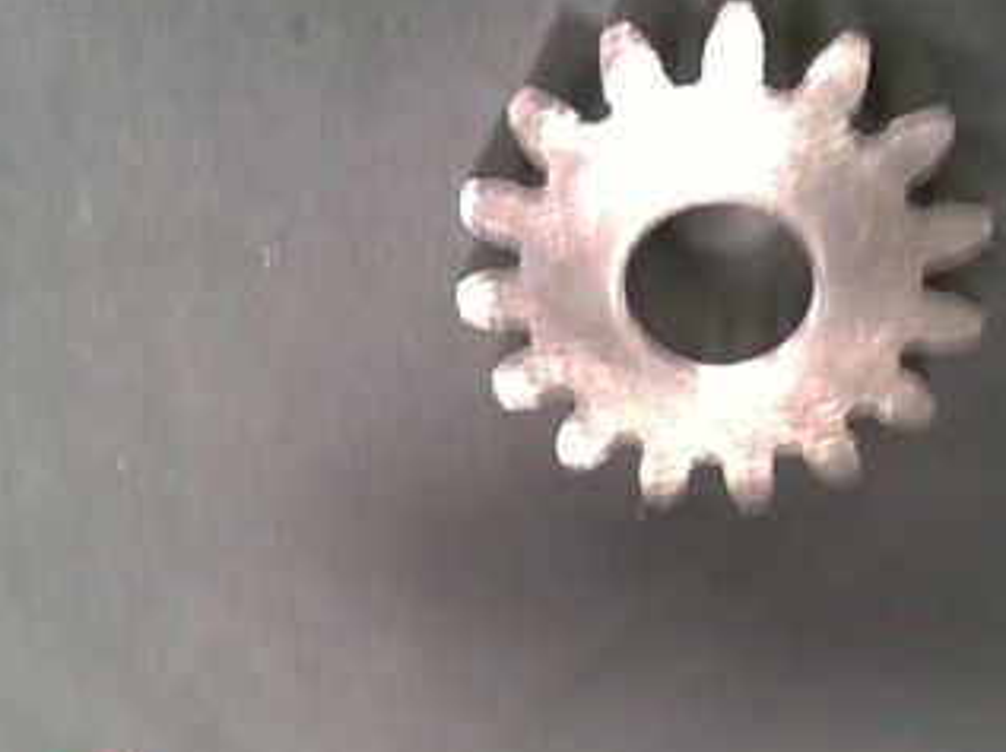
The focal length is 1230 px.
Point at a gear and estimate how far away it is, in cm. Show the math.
Location: (728, 138)
Edges: (715, 460), (733, 0)
Span in the image = √((733 − 715)² + (460 − 0)²) = 460 px
Actual span ≈ 3.7 cm
Depth = focal length × actual span ÷ span in the image = 1230 × 3.7 ÷ 460 = 9.9 cm
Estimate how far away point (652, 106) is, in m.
0.089
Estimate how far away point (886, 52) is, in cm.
10.9
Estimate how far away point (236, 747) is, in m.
0.166
